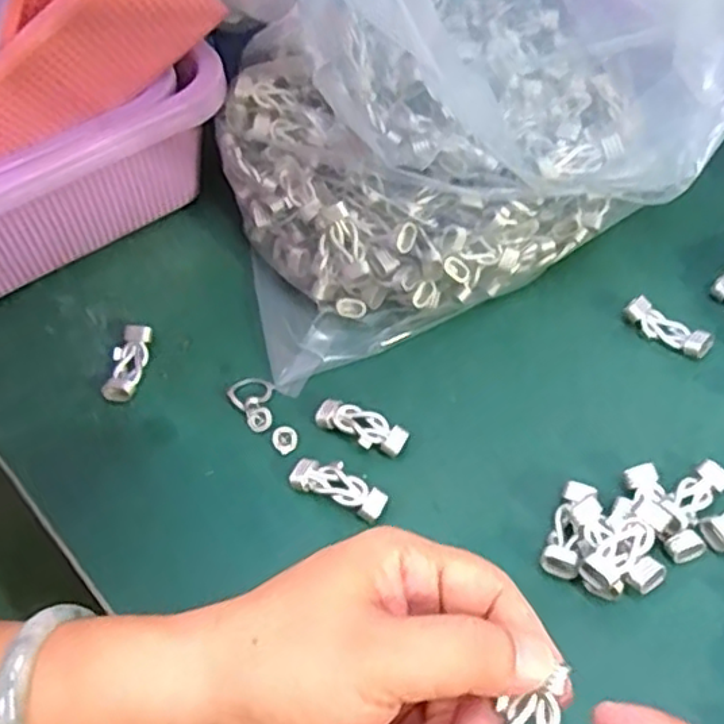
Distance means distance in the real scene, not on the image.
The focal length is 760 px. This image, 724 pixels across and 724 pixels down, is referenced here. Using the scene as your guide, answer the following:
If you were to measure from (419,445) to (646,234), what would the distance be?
0.652 feet

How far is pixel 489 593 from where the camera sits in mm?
244

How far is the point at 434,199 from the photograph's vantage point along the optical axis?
1.319 feet

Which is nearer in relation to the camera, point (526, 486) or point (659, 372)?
point (526, 486)

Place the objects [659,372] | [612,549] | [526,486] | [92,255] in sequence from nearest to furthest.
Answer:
1. [612,549]
2. [526,486]
3. [659,372]
4. [92,255]

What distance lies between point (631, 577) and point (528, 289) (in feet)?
0.568

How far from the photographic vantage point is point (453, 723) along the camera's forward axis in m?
0.235

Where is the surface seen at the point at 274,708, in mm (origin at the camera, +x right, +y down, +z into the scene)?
(-24, 95, 209)

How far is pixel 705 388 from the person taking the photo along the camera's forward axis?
0.382 metres

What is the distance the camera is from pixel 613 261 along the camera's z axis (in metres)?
0.440

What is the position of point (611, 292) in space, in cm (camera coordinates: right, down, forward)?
(13.8, -3.9, 42.5)

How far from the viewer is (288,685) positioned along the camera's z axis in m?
0.210

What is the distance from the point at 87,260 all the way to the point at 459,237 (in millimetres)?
230

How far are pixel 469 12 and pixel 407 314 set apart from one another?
0.225 meters

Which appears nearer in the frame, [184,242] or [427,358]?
[427,358]

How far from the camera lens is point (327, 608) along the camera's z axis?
0.737 ft

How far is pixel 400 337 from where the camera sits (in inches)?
16.24

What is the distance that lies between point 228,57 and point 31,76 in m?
0.162

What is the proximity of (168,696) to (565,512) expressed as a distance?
0.628 feet

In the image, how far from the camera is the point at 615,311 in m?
0.416

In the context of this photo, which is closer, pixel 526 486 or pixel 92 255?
pixel 526 486

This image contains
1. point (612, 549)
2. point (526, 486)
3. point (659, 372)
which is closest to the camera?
point (612, 549)

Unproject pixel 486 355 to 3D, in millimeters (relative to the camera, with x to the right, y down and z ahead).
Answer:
(66, -3, 402)
